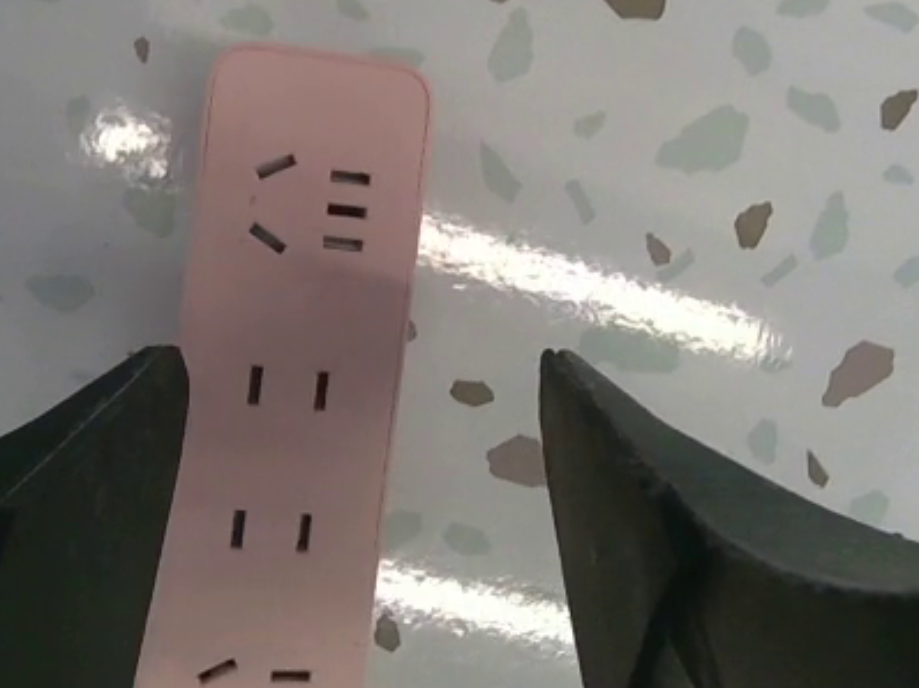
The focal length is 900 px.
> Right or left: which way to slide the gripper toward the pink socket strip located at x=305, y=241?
Left, that's it.
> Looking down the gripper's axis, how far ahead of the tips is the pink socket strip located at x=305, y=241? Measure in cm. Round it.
3 centimeters from the fingertips.
